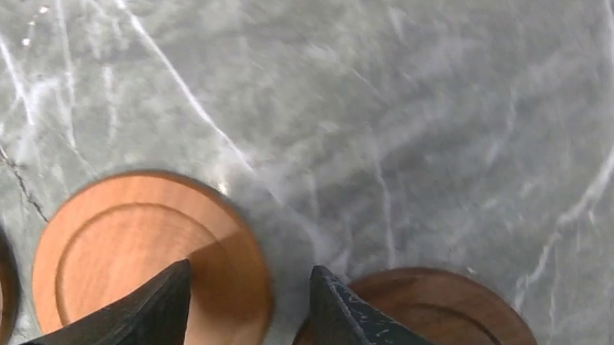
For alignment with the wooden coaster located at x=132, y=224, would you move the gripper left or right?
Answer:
left
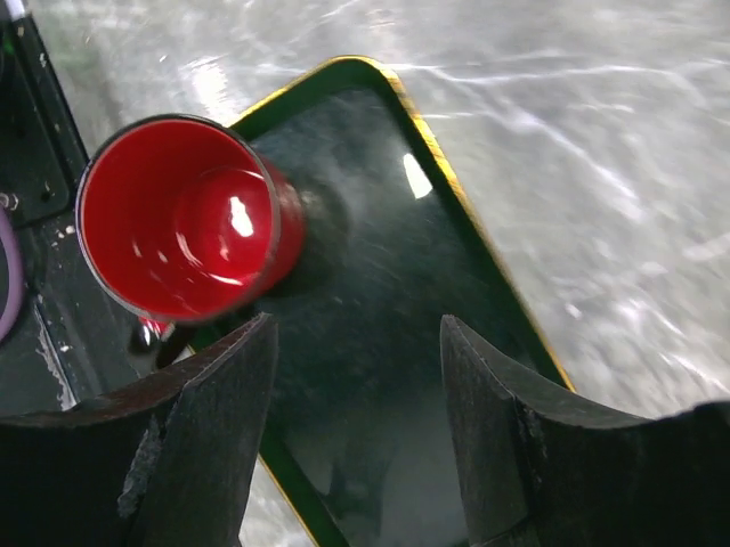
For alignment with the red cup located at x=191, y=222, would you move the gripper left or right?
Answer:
left
